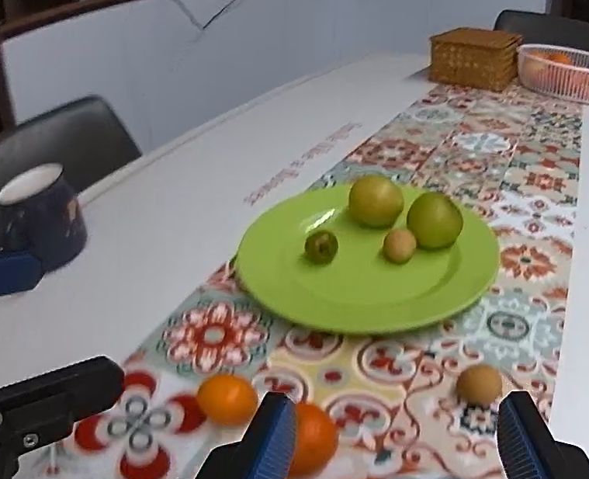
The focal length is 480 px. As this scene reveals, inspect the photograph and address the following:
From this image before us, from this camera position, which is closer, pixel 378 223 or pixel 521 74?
pixel 378 223

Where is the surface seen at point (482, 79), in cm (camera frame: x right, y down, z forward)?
(36.0, -32.7, 86.6)

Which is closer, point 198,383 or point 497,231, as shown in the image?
point 198,383

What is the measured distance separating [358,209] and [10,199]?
0.36 m

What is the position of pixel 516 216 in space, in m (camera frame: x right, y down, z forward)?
(0.225, -0.025, 0.453)

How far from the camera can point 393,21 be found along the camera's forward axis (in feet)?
6.36

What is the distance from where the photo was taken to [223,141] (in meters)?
0.71

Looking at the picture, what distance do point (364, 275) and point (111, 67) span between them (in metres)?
1.04

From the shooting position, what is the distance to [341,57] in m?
2.09

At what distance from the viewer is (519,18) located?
1.22m

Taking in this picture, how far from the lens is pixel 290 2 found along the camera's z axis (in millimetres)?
1661

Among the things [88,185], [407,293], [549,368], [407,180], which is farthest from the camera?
[88,185]

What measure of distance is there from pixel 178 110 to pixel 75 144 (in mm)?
757

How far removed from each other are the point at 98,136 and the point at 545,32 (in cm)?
120.7

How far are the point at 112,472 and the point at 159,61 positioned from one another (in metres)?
1.22

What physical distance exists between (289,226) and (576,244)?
0.28m

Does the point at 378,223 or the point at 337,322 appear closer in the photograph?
the point at 337,322

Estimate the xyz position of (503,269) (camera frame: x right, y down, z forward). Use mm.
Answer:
(178, 24, 382)

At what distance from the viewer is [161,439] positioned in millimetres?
277

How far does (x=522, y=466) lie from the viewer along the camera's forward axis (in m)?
0.09

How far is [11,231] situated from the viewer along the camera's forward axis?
403mm

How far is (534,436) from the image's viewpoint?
0.09 metres

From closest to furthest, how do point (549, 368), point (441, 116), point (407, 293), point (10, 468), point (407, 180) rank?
point (10, 468) → point (549, 368) → point (407, 293) → point (407, 180) → point (441, 116)
